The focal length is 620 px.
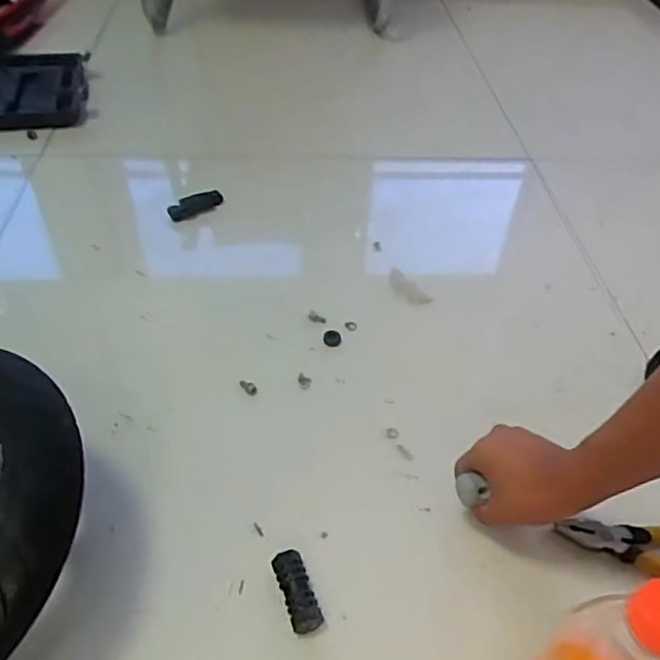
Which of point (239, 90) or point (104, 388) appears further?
point (239, 90)

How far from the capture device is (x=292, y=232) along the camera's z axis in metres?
1.83

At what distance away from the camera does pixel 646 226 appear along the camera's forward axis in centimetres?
100.1

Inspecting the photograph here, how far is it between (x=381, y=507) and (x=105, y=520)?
0.25 meters

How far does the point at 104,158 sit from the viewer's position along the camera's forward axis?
107.1 cm

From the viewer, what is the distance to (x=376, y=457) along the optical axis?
2.021 ft

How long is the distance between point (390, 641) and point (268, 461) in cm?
19.8

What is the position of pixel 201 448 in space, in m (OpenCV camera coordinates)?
(-0.128, 0.118, 0.616)

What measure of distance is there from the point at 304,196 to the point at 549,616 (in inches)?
54.98

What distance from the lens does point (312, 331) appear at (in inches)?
28.54

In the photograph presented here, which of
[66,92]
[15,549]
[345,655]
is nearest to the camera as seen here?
[15,549]

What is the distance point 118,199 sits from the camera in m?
1.20

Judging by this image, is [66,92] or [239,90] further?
[239,90]

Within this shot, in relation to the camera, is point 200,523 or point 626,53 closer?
point 200,523

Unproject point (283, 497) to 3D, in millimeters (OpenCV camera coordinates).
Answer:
(-44, 157, 583)

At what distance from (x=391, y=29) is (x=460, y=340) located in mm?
967

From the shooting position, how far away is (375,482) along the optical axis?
1.951 feet

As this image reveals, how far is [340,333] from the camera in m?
0.73

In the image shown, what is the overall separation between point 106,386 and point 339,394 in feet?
0.81

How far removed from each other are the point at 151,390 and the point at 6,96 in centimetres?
69.2

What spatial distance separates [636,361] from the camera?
2.348 ft

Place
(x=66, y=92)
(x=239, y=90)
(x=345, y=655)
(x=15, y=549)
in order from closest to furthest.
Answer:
1. (x=15, y=549)
2. (x=345, y=655)
3. (x=66, y=92)
4. (x=239, y=90)

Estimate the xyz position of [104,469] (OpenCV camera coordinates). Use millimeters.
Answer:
(-215, 132, 593)
